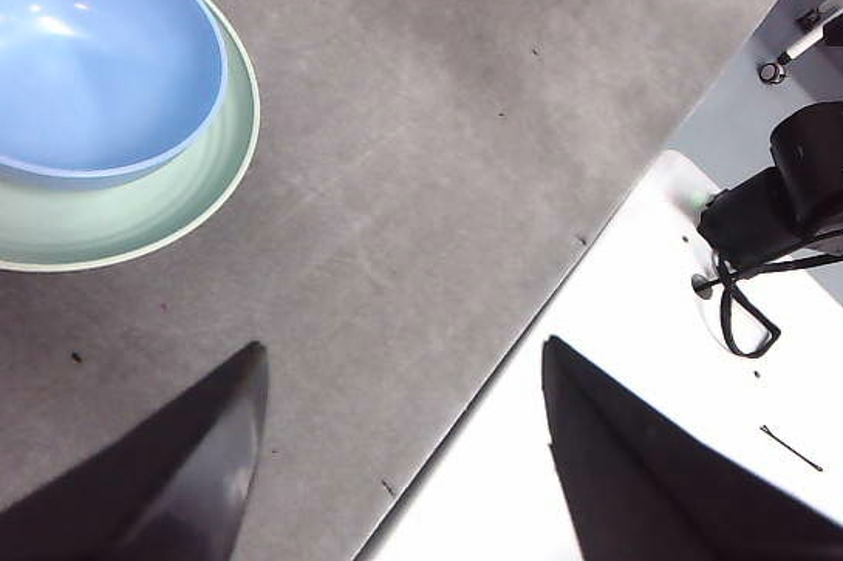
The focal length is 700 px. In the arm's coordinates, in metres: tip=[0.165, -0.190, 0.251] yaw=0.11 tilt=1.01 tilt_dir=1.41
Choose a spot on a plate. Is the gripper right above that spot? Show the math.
Plate: pixel (135, 215)
Spot straight below the gripper: (200, 541)
Offset right in the image ≈ -0.057 m
Offset up in the image ≈ 0.135 m
Image right, in the arm's axes = (cos(yaw), sin(yaw)) = (cos(0.11), sin(0.11)) = (0.994, 0.110)
Image up, in the arm's axes = (-sin(yaw), cos(yaw)) = (-0.110, 0.994)
Move = offset right × image right + offset up × image up = -0.057 × (0.994, 0.110) + 0.135 × (-0.110, 0.994) = (-0.072, 0.128) m
New position = tip + move = (0.165, -0.190) + (-0.072, 0.128) = (0.093, -0.062) m
Length of the move = √((-0.072)² + 0.128²) = 0.147 m
Lined up (within 0.02 m)? 0.147 ≥ 0.02, so no
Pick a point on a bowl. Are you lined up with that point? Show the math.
Bowl: pixel (54, 53)
Spot straight below the gripper: (200, 541)
Offset right in the image ≈ -0.111 m
Offset up in the image ≈ 0.213 m
Image right, in the arm's axes = (cos(yaw), sin(yaw)) = (cos(0.11), sin(0.11)) = (0.994, 0.110)
Image up, in the arm's axes = (-sin(yaw), cos(yaw)) = (-0.110, 0.994)
Move = offset right × image right + offset up × image up = -0.111 × (0.994, 0.110) + 0.213 × (-0.110, 0.994) = (-0.134, 0.200) m
New position = tip + move = (0.165, -0.190) + (-0.134, 0.200) = (0.031, 0.010) m
Length of the move = √((-0.134)² + 0.200²) = 0.241 m
Lined up (within 0.02 m)? 0.241 ≥ 0.02, so no
